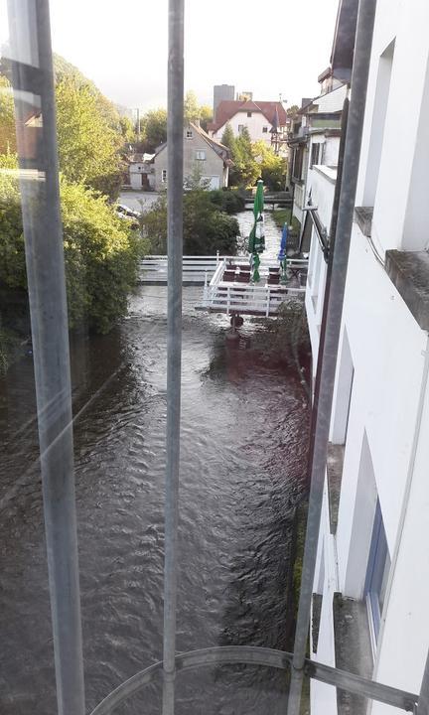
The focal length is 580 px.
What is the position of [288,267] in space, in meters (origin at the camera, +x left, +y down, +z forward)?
(-1.87, -2.28, 14.68)

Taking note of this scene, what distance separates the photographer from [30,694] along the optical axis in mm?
4750

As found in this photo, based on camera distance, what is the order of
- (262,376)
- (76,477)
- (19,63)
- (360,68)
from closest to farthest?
(19,63)
(360,68)
(76,477)
(262,376)

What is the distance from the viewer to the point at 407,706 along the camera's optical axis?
117 cm

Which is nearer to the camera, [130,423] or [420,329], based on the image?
[420,329]

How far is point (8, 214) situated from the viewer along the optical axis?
10.1 meters

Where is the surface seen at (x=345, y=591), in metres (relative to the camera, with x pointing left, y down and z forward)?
(-0.64, 1.15, 2.86)

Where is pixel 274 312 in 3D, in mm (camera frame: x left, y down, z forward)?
(-1291, -971, 12445)

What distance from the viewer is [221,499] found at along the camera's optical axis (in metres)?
7.47

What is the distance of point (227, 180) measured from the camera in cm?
3241

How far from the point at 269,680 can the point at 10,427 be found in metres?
5.74

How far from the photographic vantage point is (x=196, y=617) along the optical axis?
221 inches

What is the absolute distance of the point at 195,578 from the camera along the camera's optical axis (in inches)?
240

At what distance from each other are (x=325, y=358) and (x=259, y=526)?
20.3ft

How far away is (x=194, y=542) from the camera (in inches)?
262

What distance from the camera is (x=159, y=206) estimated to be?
18359mm

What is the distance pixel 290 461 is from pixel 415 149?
692cm

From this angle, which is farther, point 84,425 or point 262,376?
point 262,376

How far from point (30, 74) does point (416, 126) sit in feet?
4.26

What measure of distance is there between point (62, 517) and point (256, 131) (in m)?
45.6

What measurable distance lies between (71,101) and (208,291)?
24.9ft

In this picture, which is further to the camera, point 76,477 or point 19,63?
point 76,477

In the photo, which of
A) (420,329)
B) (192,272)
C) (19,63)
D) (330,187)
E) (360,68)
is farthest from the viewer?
(192,272)
